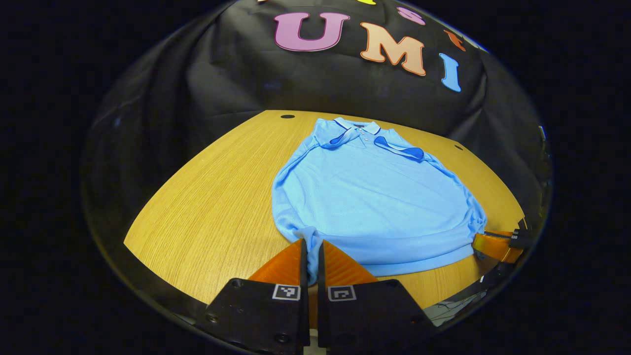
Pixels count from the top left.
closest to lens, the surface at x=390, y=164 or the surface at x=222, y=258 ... the surface at x=222, y=258
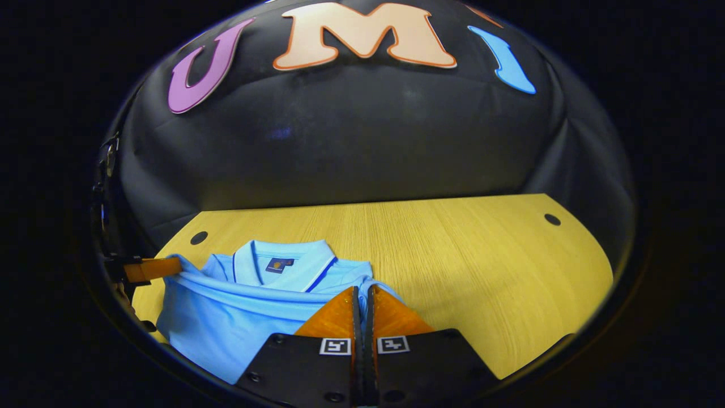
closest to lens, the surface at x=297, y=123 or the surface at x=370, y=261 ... the surface at x=370, y=261
